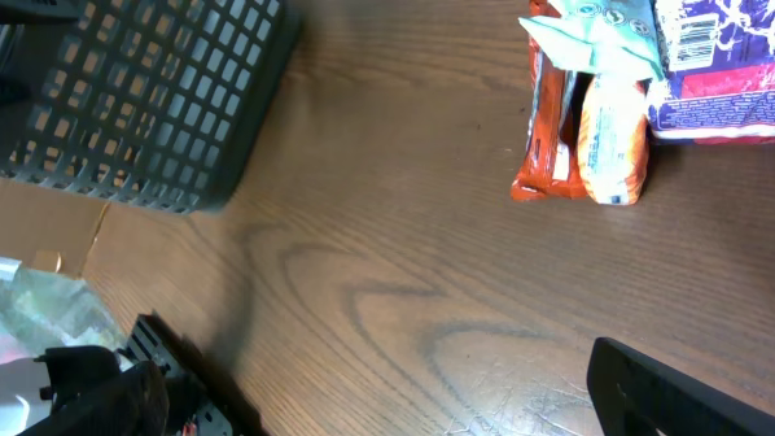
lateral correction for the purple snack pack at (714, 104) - Right.
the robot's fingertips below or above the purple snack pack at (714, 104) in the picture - Below.
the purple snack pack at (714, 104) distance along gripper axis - 6 inches.
